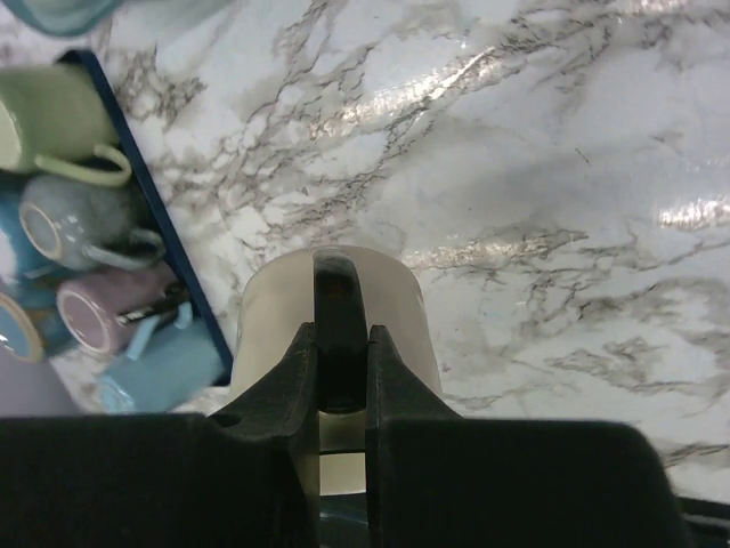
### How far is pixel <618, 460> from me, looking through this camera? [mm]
32 mm.

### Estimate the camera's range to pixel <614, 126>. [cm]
24.7 cm.

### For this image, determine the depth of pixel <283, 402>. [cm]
8.5 cm.

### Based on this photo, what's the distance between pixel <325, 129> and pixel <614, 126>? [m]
0.189 m.

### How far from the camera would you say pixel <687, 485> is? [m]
0.315 m.

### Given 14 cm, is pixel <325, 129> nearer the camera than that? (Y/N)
N.

